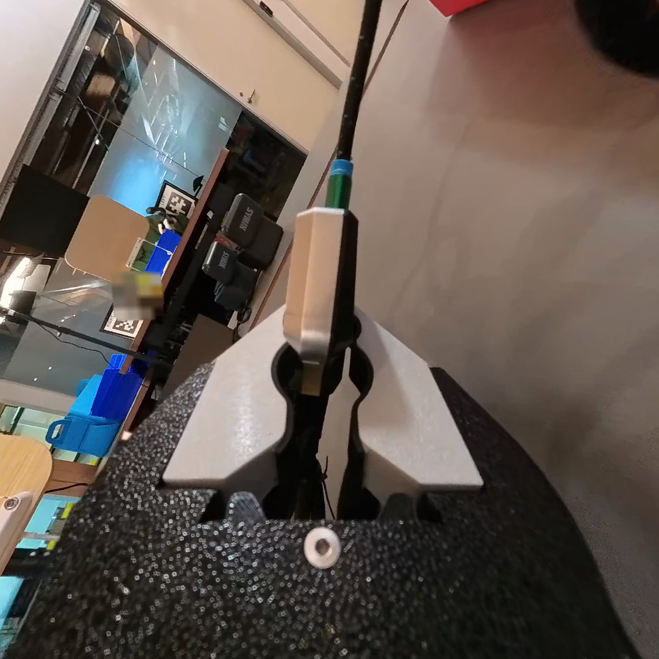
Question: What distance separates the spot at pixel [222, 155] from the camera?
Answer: 148.6 cm.

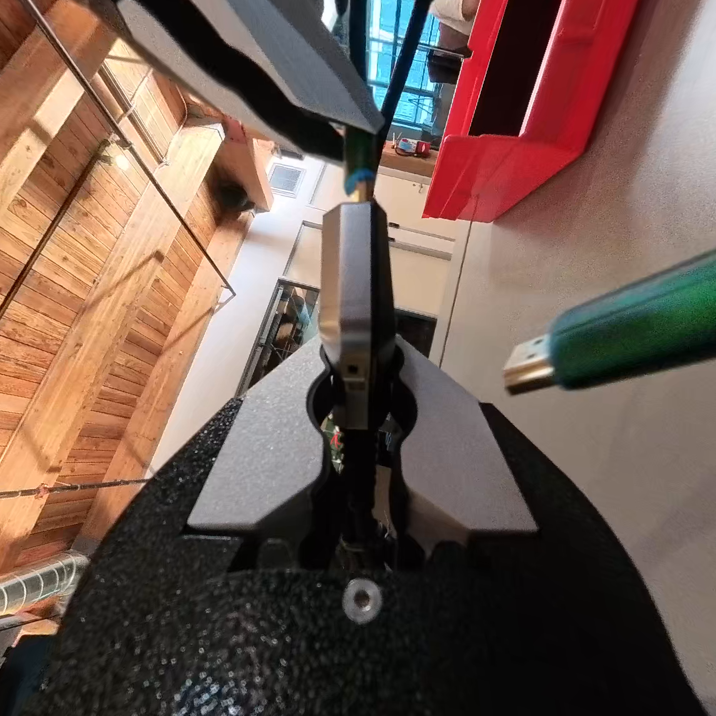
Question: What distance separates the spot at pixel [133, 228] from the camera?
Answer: 319.6 cm.

